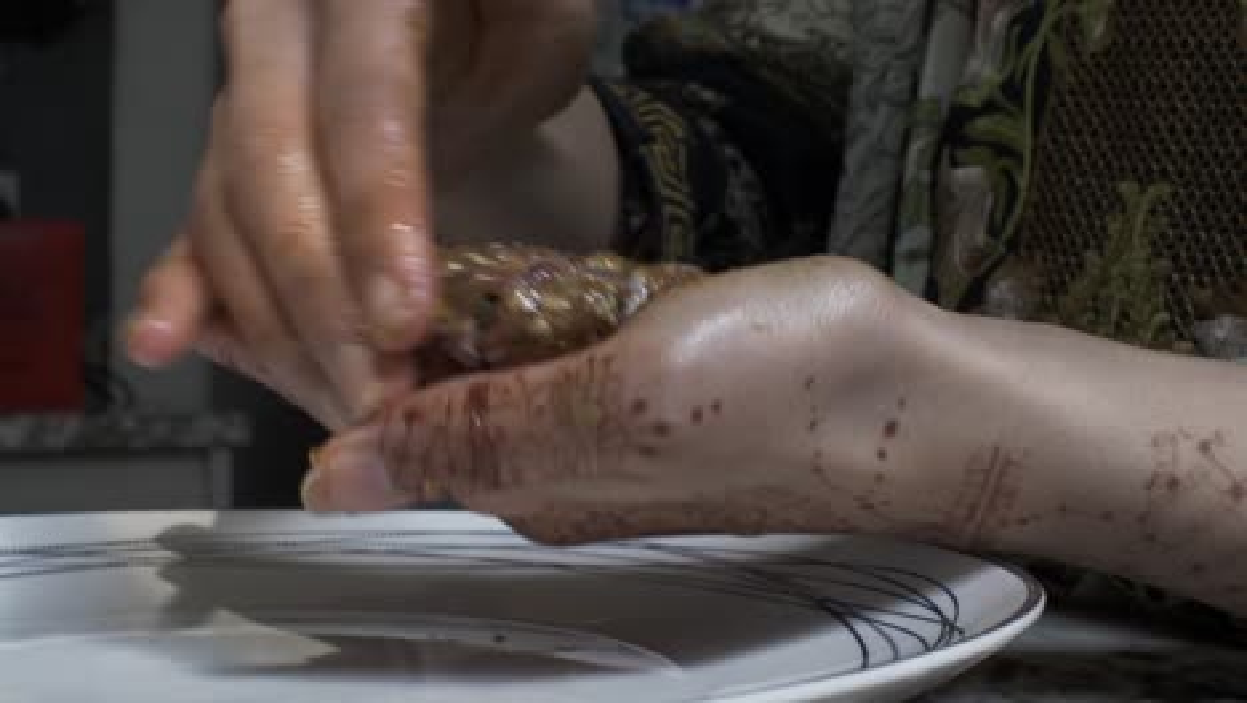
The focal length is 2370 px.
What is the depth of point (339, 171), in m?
0.615
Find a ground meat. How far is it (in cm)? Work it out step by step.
Position in the image: (534, 304)
Edges: (432, 328), (699, 270)
Size in the image = √((699 − 432)² + (328 − 270)²) = 273 px
Real size ≈ 7.0 cm
Distance from the camera = focal length × real size ÷ size in the image = 2370 × 7.0 ÷ 273 = 60.8 cm
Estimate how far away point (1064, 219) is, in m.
0.859
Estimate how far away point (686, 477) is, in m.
0.587
